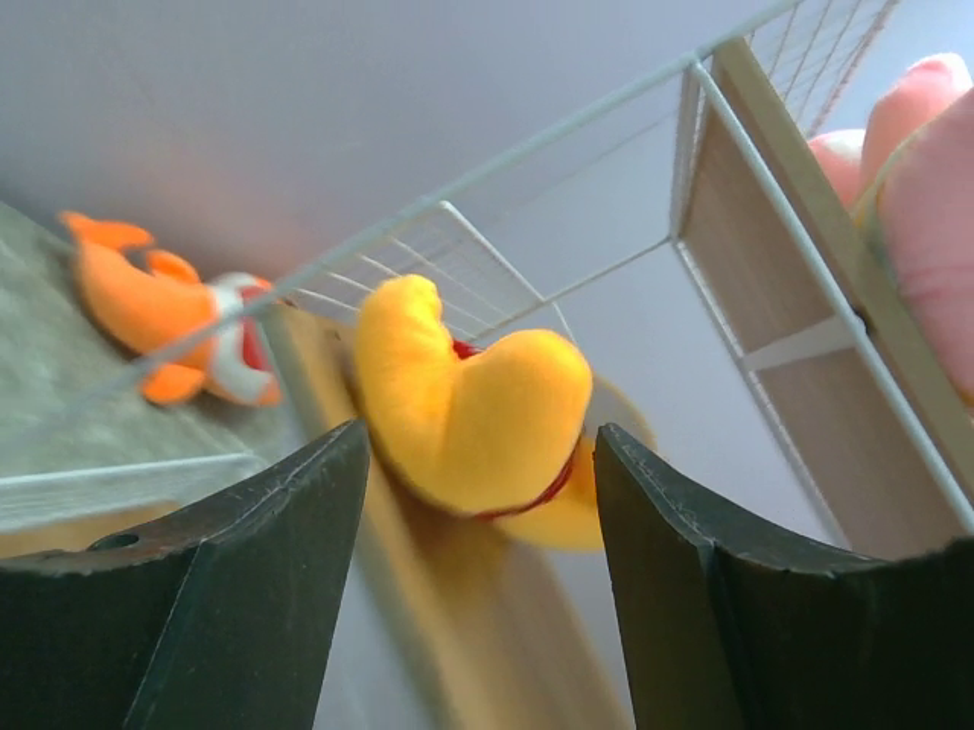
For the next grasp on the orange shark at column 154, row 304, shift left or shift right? left
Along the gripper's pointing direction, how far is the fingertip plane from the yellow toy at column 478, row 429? 2.7 cm
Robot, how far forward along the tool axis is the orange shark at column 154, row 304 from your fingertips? 24.2 cm
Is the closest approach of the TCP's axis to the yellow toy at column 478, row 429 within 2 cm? no
